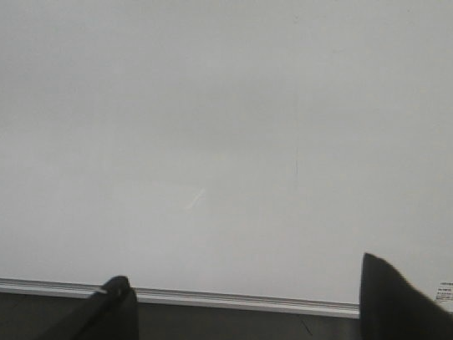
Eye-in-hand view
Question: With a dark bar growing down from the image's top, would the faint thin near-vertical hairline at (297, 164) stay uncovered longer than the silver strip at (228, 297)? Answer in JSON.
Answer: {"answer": "no"}

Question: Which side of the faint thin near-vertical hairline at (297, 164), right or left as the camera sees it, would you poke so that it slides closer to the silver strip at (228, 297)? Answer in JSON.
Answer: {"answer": "right"}

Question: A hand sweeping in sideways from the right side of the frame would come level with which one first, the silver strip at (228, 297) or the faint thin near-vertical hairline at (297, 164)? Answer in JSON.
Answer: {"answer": "the faint thin near-vertical hairline"}

